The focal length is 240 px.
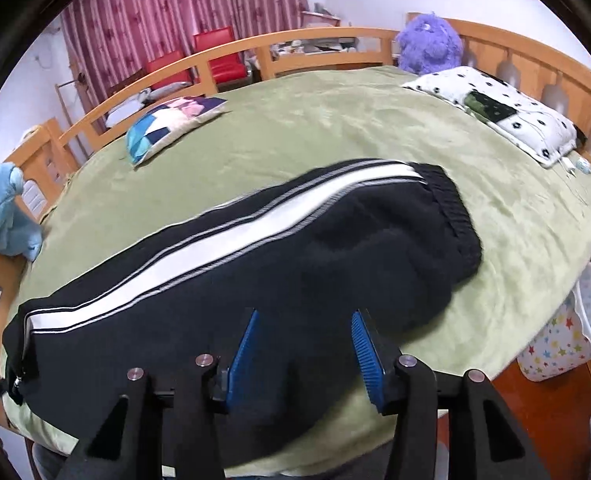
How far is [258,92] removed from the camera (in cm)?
83.2

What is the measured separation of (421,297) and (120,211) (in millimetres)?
574

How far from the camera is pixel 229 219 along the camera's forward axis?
295mm

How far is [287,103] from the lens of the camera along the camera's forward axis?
0.681 m

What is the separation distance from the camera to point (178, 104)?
0.658m

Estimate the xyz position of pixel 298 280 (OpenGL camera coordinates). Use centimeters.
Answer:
(0.3, -3.7, -22.1)

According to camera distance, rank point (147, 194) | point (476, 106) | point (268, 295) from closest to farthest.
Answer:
point (268, 295) → point (147, 194) → point (476, 106)

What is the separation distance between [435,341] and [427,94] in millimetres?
889

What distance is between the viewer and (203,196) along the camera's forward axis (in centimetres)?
39.1

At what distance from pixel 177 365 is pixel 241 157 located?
394 millimetres

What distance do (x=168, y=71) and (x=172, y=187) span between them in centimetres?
78.8

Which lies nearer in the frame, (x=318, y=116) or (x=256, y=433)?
(x=256, y=433)

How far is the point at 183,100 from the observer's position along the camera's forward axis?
0.687m

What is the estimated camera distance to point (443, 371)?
0.516ft

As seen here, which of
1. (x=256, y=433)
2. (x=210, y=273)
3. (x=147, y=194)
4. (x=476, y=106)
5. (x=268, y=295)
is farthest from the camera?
(x=476, y=106)

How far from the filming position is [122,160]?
0.696m

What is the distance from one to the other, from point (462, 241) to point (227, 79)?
6.263 feet

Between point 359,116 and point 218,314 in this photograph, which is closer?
point 218,314

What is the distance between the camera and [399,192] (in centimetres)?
22.1

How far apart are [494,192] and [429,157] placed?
134 millimetres

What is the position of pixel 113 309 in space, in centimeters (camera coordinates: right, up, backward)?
(-25.2, -9.0, -25.0)

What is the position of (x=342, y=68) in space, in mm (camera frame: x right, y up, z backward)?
(226, 886, -991)
